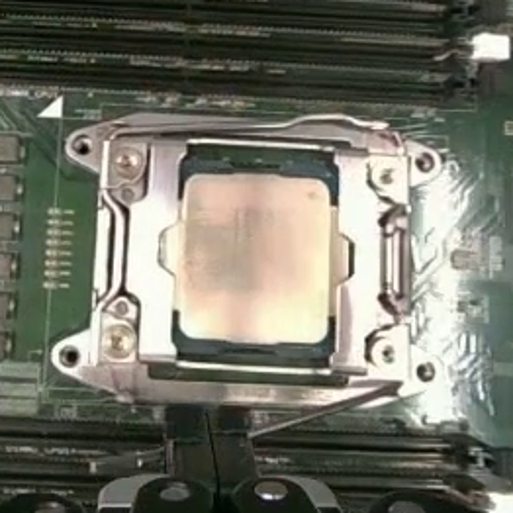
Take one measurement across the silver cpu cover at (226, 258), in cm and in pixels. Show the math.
Actual size ≈ 8.3 cm
Opposite edges: (95, 255), (413, 264)
Apparent size = √((413 − 95)² + (264 − 255)²) = 318 px
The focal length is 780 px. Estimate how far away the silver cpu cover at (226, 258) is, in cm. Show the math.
Depth = focal length × actual size ÷ apparent size = 780 × 8.3 ÷ 318 = 20.4 cm
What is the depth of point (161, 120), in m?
0.21
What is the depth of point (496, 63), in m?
0.20
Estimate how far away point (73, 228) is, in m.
0.21
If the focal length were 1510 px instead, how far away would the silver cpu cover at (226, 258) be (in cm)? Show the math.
Depth = focal length × actual size ÷ apparent size = 1510 × 8.3 ÷ 318 = 39.4 cm
